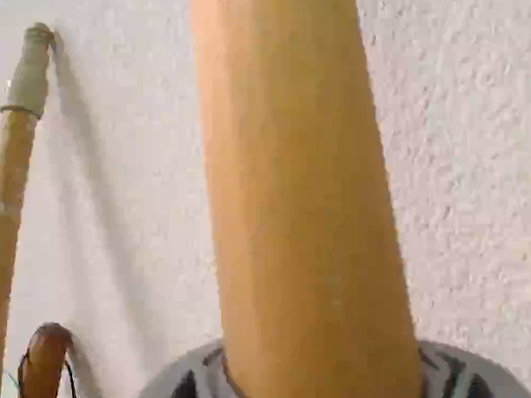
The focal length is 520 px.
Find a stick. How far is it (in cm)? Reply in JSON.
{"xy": [286, 103], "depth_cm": 8.5}
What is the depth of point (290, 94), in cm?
8.5
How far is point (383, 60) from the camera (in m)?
0.23
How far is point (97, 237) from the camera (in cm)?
37.3
